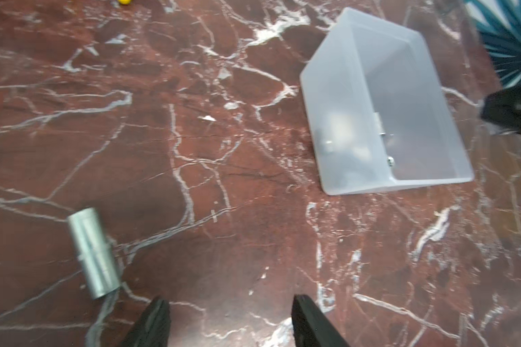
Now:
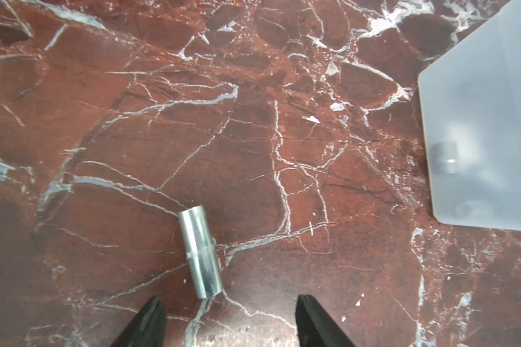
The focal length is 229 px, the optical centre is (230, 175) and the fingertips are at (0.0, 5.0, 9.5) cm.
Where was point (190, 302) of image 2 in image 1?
[91, 306]
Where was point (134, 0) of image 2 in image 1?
[9, 15]
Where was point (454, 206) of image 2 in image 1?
[338, 180]
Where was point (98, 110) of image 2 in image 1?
out of view
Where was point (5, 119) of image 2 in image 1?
out of view
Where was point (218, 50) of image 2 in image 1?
[108, 61]
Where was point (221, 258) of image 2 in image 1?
[122, 257]
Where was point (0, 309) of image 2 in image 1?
out of view
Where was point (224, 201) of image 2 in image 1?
[123, 202]
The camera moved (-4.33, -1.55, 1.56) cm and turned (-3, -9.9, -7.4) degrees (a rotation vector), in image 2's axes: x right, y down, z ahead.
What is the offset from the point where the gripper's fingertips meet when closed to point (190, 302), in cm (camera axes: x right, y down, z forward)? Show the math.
Same point in image 1: (91, 306)
Lens distortion: small
Without the rotation = (91, 306) rotated by (3, 9.9, 7.4) degrees = (130, 266)
Parallax in x = 130 - 190 = -60 px
Pixels from centre = 130 - 230 = -100 px
Depth = (focal length * move right - pixels from centre * move ahead) / parallax = (229 * (-4.33) - (-100) * 1.56) / (-60) = (-991.57 - (-156)) / (-60) = -835.57 / (-60) = 13.9 cm
Right of the camera: about -2.4 cm
Down from the camera: about 7.2 cm
Offset = (right, down, depth) - fingertips = (-2.4, 7.2, 13.9) - (0.0, 5.0, 9.5) = (-2.4, 2.2, 4.4) cm
Between the fingers? no
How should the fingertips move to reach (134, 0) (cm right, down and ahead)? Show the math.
Same point in image 1: (9, 15)
Lens distortion: small
Without the rotation = (9, 15) rotated by (3, 9.9, 7.4) degrees = (88, -4)
Parallax in x = 88 - 134 = -46 px
Pixels from centre = 88 - 230 = -142 px
Depth = (focal length * move right - pixels from centre * move ahead) / parallax = (229 * (-4.33) - (-142) * 1.56) / (-46) = (-991.57 - (-221.52)) / (-46) = -770.05 / (-46) = 16.7 cm
Right of the camera: about -7.0 cm
Down from the camera: about -12.0 cm
Offset = (right, down, depth) - fingertips = (-7.0, -12.0, 16.7) - (0.0, 5.0, 9.5) = (-7.0, -17.0, 7.2) cm
Between the fingers? no
